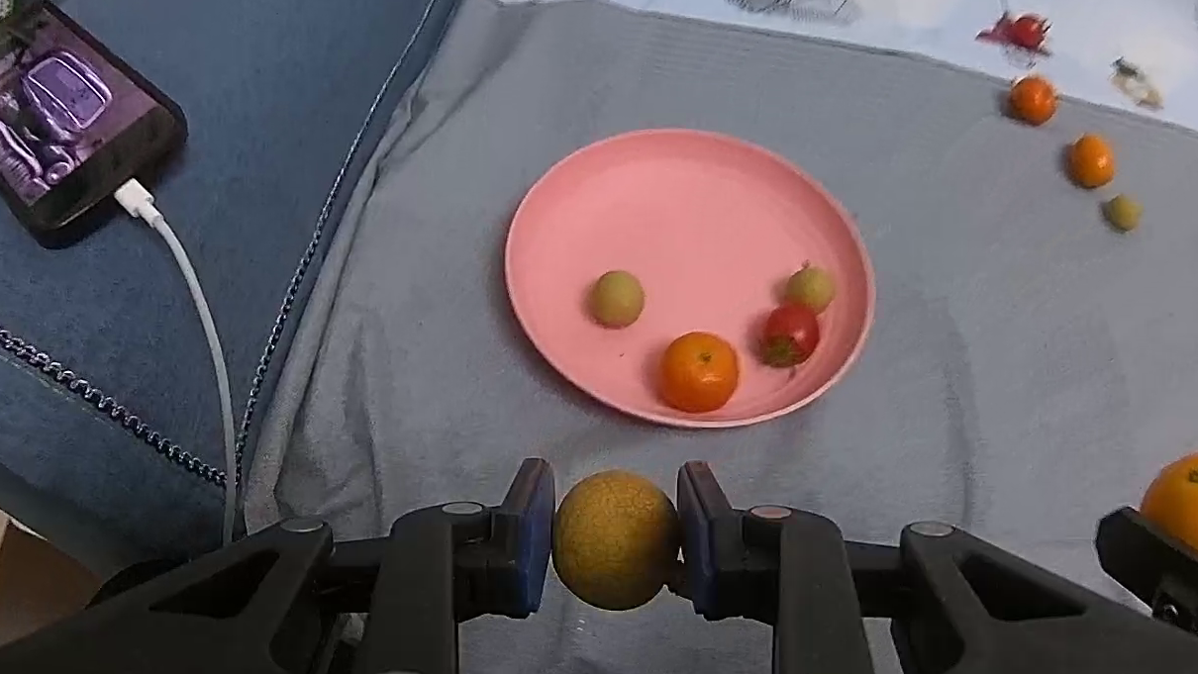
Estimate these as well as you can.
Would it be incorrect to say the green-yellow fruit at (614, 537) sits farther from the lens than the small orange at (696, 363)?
yes
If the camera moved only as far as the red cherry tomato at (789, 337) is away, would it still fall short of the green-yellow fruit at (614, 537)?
no
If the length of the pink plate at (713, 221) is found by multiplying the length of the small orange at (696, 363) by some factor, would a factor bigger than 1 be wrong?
no
